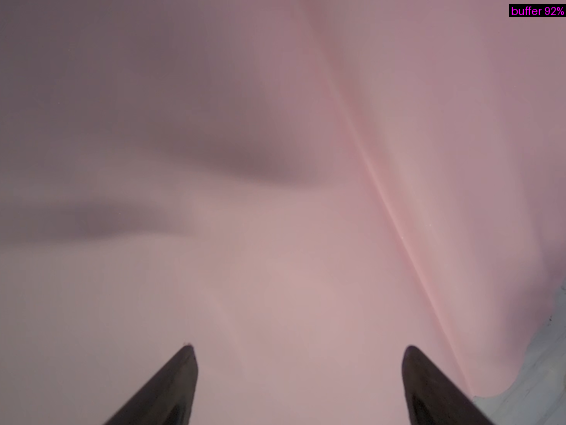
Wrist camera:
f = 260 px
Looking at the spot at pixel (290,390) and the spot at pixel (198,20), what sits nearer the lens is the spot at pixel (198,20).
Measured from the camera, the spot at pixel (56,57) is 10.9 cm away.
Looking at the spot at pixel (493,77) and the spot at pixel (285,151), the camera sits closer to the spot at pixel (285,151).
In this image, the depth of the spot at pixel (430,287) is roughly 20.9 cm.
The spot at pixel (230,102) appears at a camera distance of 13.1 cm.
